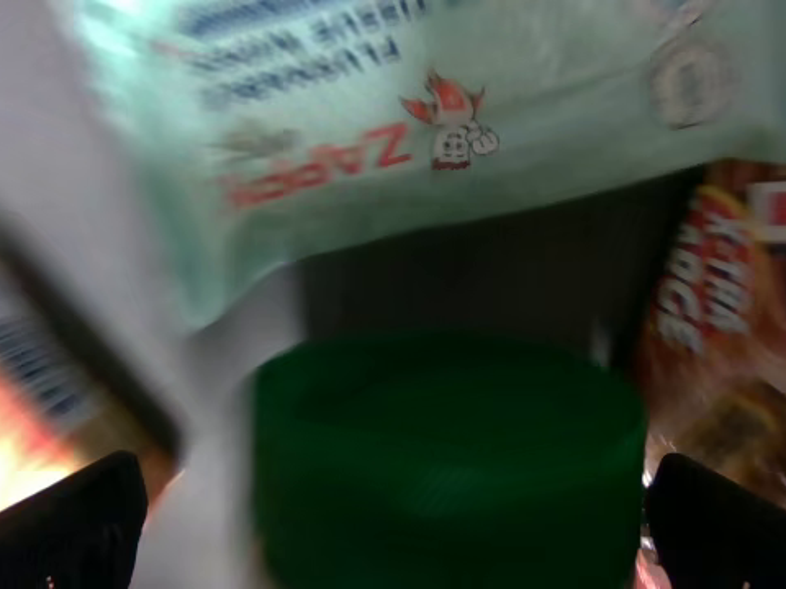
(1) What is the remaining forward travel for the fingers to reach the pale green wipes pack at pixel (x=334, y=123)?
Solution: Around 0.019 metres to go.
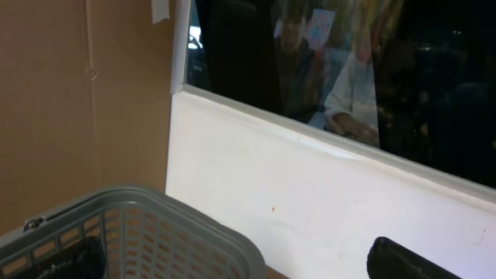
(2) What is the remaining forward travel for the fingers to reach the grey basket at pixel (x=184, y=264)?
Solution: Around 0.263 metres to go.
